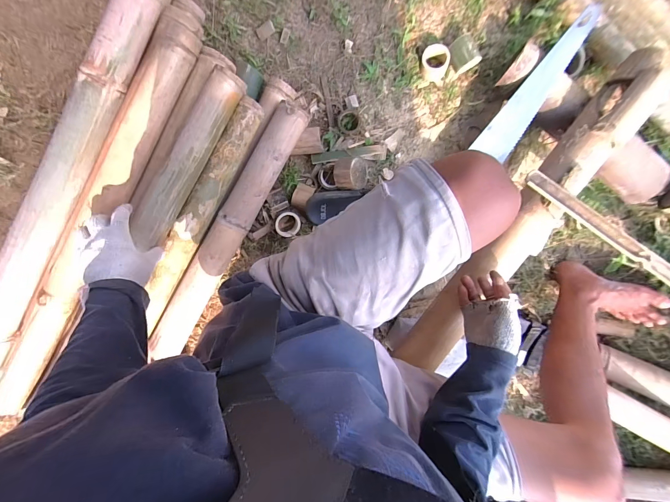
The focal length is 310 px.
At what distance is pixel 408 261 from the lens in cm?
36.8

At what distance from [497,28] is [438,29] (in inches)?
5.53

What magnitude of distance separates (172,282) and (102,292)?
0.688ft

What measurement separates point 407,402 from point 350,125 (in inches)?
24.00

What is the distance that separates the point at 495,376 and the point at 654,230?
69.2 centimetres

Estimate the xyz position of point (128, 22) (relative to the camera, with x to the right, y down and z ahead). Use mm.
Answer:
(-356, -393, 539)

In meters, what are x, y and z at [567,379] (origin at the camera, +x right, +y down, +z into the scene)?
(0.431, 0.237, 0.578)

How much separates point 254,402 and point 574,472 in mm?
547

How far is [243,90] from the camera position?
0.60 m

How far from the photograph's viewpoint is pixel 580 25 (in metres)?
0.63

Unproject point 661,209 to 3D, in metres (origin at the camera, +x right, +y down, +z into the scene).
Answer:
(0.767, -0.097, 0.734)

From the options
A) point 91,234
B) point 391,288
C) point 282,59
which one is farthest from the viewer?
point 282,59

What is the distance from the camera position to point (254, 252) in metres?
0.78

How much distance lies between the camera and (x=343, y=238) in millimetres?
401

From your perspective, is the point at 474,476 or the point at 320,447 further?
the point at 474,476

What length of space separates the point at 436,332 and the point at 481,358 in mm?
142

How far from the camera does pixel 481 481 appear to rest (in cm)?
41.0

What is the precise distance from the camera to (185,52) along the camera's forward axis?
1.865 ft

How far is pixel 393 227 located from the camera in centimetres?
36.2

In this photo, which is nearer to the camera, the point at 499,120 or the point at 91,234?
the point at 91,234

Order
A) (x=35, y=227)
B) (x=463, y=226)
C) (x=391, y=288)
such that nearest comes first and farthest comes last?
(x=463, y=226)
(x=391, y=288)
(x=35, y=227)

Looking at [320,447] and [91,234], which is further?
[91,234]

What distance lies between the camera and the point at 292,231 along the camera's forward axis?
766 millimetres
